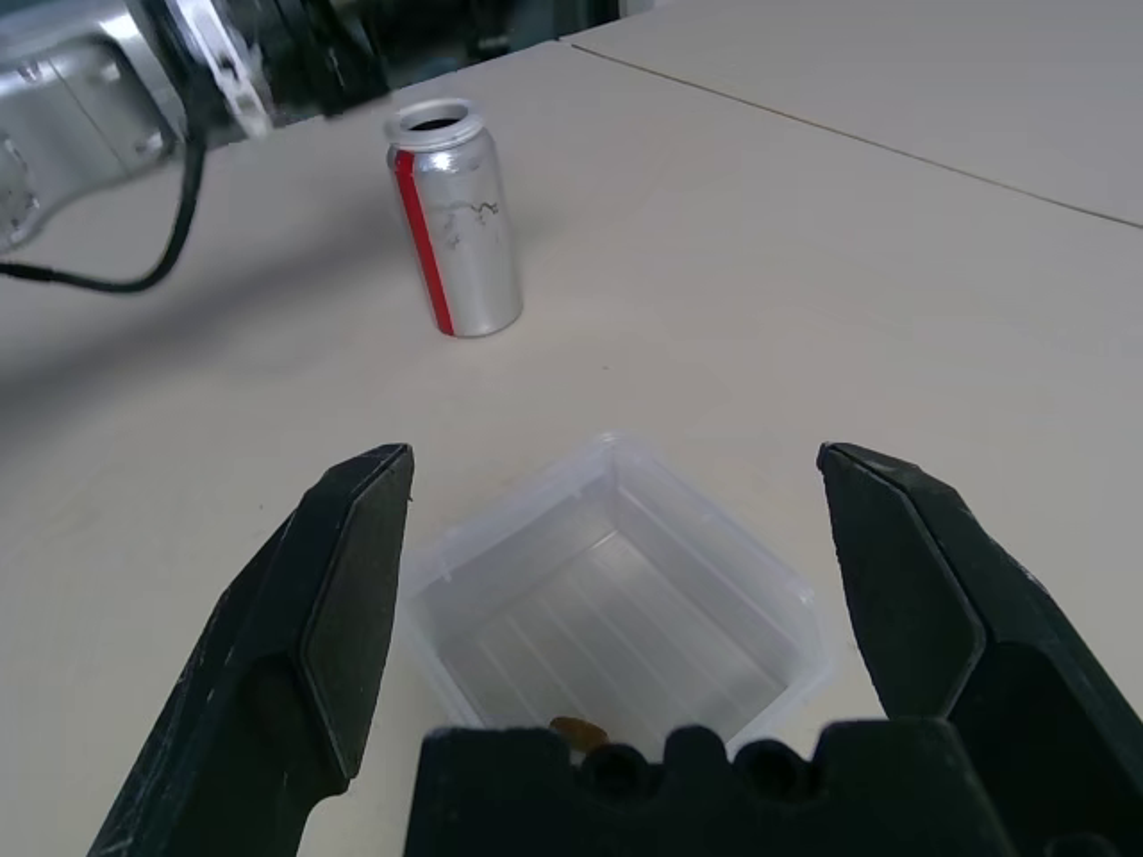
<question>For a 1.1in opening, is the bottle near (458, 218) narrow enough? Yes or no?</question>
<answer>no</answer>
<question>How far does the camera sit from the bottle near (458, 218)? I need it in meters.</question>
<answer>~0.351m</answer>
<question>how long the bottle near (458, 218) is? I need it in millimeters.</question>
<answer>~125mm</answer>
